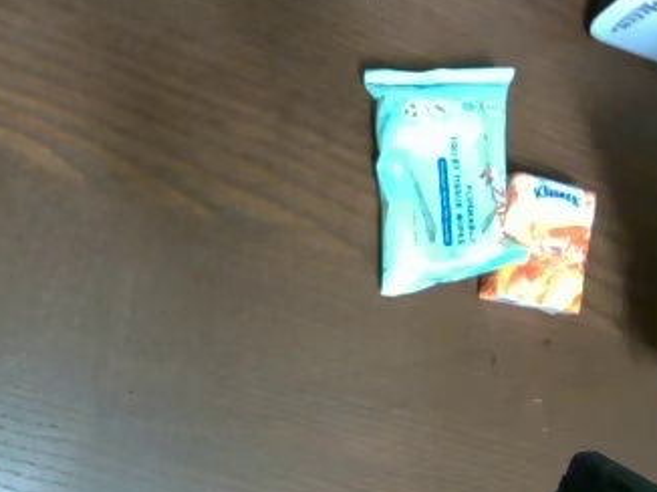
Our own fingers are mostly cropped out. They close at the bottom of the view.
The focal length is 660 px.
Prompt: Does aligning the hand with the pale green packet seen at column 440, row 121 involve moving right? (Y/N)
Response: Y

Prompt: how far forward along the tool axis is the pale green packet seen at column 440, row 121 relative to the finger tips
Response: about 0.293 m

